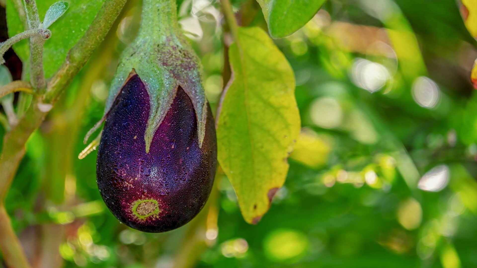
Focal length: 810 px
Who's closer to the camera, the green ring on fruit or the green leaf seen at (257, 121)? green ring on fruit
Estimate the purple eggplant's real width, not how big it looks in the image. Answer in cm. Number only. 7.2
how big is the green ring on fruit lengthwise
Answer in cm. Number only. 1.6
What is the longest measurement of the green leaf seen at (257, 121)? Answer in cm. Number only. 13.8
What's the camera depth reading for the purple eggplant? Answer in cm. Number only. 47.7
